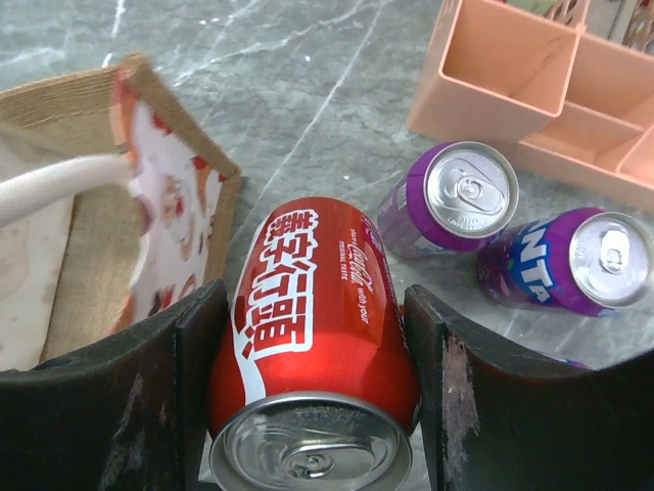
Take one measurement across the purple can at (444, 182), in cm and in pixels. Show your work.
Physical size: about 6.1 cm
Endpoints: (439, 145), (454, 251)
Size in pixels = sqrt((454 - 439)^2 + (251 - 145)^2) = 107 px
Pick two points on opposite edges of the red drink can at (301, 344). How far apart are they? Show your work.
Physical size: about 5.4 cm
Endpoints: (222, 344), (405, 344)
Size in pixels = 405 - 222 = 183 px
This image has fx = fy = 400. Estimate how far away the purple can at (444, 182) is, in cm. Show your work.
Distance = focal length * physical size / size in pixels = 400 * 6.1 / 107 = 22.8 cm
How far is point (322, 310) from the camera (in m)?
0.11
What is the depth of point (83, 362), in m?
0.07
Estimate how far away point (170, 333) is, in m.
0.10
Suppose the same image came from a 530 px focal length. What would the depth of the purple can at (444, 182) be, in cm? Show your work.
Distance = focal length * physical size / size in pixels = 530 * 6.1 / 107 = 30.2 cm
